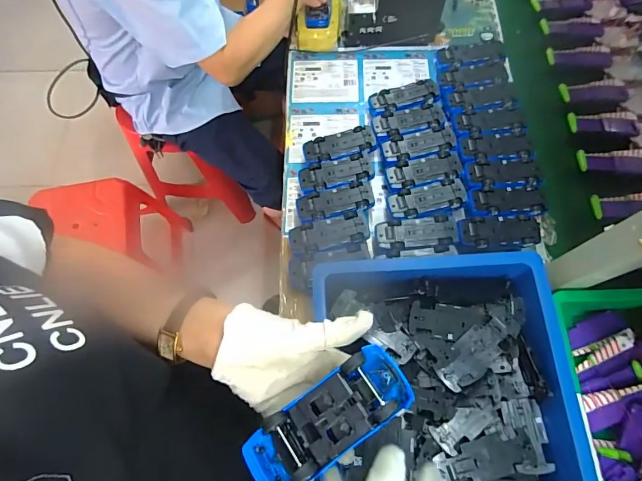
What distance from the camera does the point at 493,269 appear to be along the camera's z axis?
0.53 meters

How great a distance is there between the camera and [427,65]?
0.79 meters

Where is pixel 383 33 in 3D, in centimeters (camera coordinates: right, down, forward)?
(12.7, -42.3, 78.0)

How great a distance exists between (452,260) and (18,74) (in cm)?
225.2

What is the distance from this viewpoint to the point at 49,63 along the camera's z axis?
1.87 meters

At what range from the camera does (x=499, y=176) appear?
646mm

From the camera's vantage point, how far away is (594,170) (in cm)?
66.8

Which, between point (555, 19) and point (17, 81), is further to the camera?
point (17, 81)

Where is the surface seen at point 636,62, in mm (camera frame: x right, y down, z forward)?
(621, -351, 748)

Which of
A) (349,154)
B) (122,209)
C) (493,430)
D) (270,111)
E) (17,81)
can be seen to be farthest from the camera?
(17,81)

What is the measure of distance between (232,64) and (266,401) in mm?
647

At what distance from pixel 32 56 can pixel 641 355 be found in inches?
99.37

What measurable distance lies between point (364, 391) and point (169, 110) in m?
0.87

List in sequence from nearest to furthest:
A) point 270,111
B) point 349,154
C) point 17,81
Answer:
point 349,154
point 270,111
point 17,81

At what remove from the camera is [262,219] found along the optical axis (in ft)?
4.85

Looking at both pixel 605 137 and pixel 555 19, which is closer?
pixel 605 137

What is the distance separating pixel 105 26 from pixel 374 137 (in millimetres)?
572

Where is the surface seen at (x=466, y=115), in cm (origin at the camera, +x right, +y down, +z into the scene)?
(26.5, -22.7, 69.4)

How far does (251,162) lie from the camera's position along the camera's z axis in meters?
0.95

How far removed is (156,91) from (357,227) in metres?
0.63

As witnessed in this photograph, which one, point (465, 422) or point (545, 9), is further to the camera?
point (545, 9)

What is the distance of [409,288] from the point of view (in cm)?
53.6

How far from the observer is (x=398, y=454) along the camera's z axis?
0.28 meters
